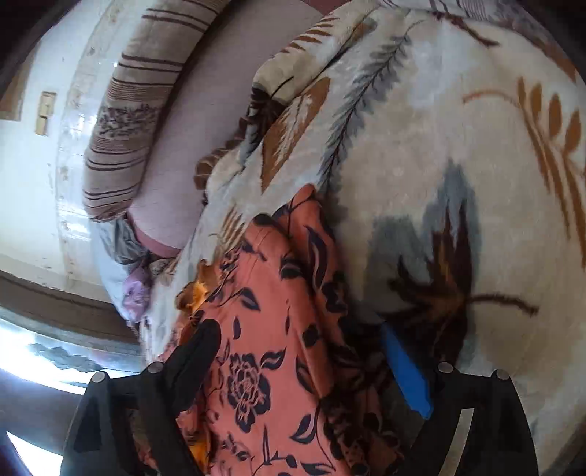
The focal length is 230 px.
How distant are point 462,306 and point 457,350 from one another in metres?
0.02

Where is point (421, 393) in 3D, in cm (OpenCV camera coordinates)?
(4.6, 5.0, 6.2)

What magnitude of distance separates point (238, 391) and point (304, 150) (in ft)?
0.79

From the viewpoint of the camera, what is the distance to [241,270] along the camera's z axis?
0.18 m

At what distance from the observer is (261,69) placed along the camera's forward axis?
0.23 metres

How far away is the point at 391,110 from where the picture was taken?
13.5 cm

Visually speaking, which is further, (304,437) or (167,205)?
(167,205)

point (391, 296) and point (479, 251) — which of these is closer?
point (479, 251)

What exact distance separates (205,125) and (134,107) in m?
0.13

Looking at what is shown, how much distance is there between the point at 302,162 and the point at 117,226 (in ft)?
2.03

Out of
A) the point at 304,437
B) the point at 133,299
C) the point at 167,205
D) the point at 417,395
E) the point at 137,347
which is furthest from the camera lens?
the point at 137,347

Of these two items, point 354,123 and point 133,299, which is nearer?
point 354,123

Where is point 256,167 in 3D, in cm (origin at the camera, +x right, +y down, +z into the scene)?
(-5.3, -12.1, 28.1)

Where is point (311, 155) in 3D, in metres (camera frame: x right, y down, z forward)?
(0.015, -0.099, 0.202)

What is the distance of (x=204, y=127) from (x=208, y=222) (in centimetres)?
17.0

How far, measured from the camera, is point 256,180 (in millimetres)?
273

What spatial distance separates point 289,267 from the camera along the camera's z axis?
5.41 inches

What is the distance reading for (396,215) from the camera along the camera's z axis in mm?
124

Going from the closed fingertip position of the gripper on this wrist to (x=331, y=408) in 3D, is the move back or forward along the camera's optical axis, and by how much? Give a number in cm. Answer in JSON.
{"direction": "back", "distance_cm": 3.9}

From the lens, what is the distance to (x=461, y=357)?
79 millimetres

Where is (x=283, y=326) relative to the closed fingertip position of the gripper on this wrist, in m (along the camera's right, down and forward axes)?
(-0.010, 0.007, 0.008)

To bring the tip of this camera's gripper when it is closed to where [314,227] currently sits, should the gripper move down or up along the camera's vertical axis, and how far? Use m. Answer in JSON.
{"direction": "up", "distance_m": 0.056}

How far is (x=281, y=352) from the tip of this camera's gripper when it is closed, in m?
0.03

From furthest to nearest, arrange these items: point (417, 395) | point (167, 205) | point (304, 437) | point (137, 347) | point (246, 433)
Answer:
1. point (137, 347)
2. point (167, 205)
3. point (246, 433)
4. point (304, 437)
5. point (417, 395)

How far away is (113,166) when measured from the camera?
283 mm

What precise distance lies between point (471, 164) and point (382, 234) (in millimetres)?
69

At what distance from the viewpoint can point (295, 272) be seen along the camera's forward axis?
0.14 m
